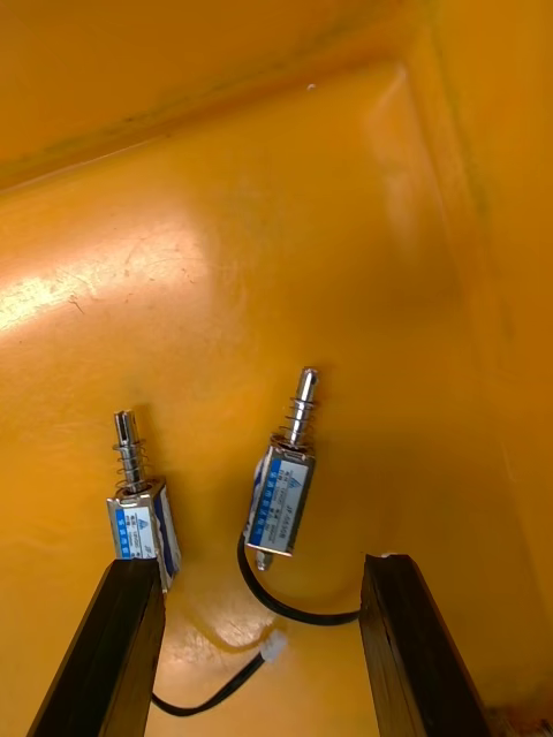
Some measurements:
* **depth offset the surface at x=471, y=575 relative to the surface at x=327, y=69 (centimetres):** 2.6
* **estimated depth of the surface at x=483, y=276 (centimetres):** 12.5
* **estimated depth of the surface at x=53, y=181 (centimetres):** 12.9
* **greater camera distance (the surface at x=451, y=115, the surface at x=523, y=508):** surface at x=523, y=508
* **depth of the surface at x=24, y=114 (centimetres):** 10.5
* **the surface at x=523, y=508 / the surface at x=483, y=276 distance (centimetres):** 7.5
